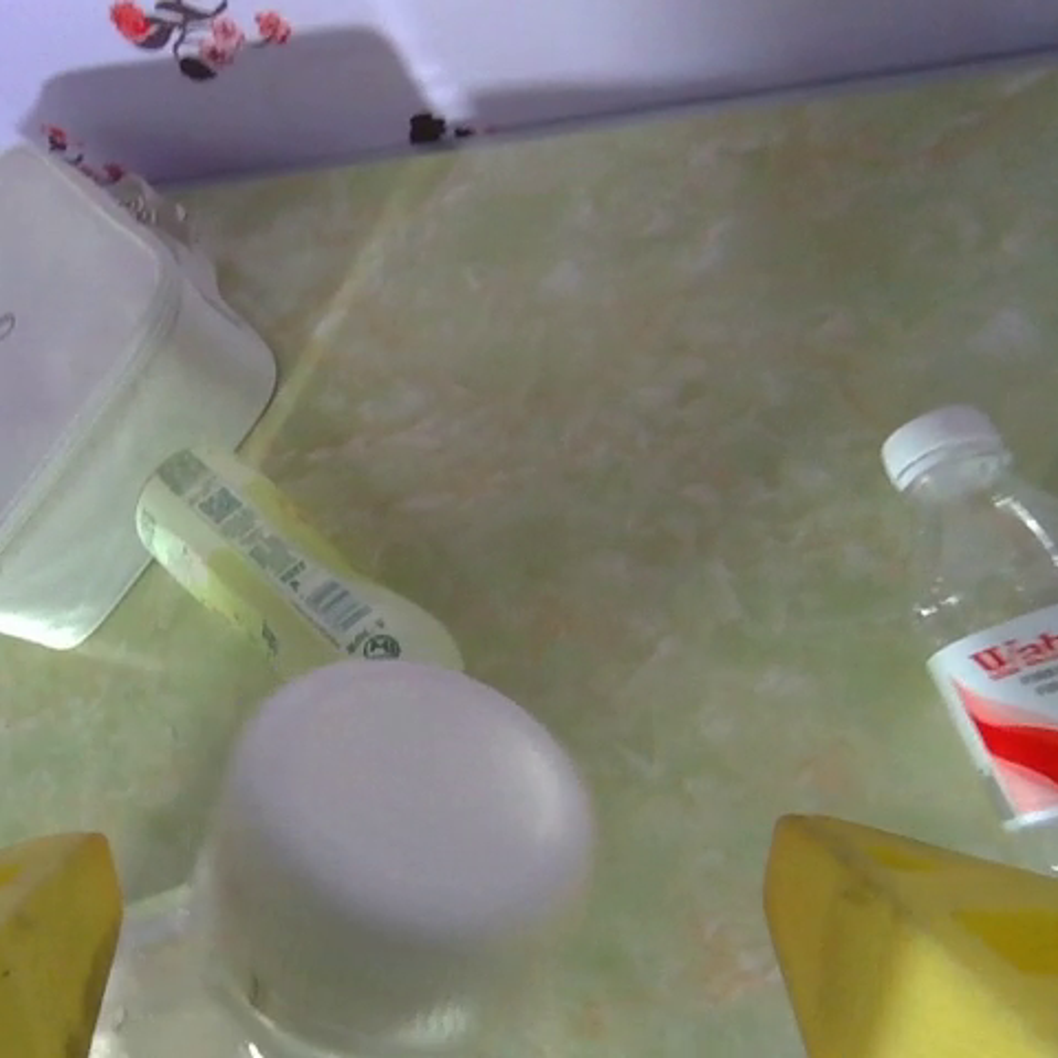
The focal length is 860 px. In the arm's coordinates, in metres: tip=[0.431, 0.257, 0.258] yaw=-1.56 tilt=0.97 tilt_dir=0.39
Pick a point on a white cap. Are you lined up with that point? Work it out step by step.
White cap: pixel (955, 430)
Going straight down, the gripper lands at: (794, 903)
Gap right in the picture ≈ 0.079 m
Gap up in the picture ≈ 0.130 m
Picture right, in the arm's axes = (cos(yaw), sin(yaw)) = (cos(-1.56), sin(-1.56)) = (0.011, -1.000)
Picture up, in the arm's axes = (-sin(yaw), cos(yaw)) = (1.000, 0.011)
Move = gap right × picture right + gap up × picture up = 0.079 × (0.011, -1.000) + 0.130 × (1.000, 0.011) = (0.131, -0.078) m
Goal = tip + move = (0.431, 0.257) + (0.131, -0.078) = (0.562, 0.179) m
Distance to move = √(0.131² + (-0.078)²) = 0.152 m
Lined up (within 0.02 m)? 0.152 ≥ 0.02, so no
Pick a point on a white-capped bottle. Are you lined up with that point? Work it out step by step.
White-capped bottle: pixel (1039, 649)
Going straight down, the gripper lands at: (794, 903)
Gap right in the picture ≈ 0.081 m
Gap up in the picture ≈ 0.057 m
Picture right, in the arm's axes = (cos(yaw), sin(yaw)) = (cos(-1.56), sin(-1.56)) = (0.011, -1.000)
Picture up, in the arm's axes = (-sin(yaw), cos(yaw)) = (1.000, 0.011)
Move = gap right × picture right + gap up × picture up = 0.081 × (0.011, -1.000) + 0.057 × (1.000, 0.011) = (0.058, -0.080) m
Goal = tip + move = (0.431, 0.257) + (0.058, -0.080) = (0.489, 0.177) m
Distance to move = √(0.058² + (-0.080)²) = 0.099 m
Lined up (within 0.02 m)? 0.099 ≥ 0.02, so no
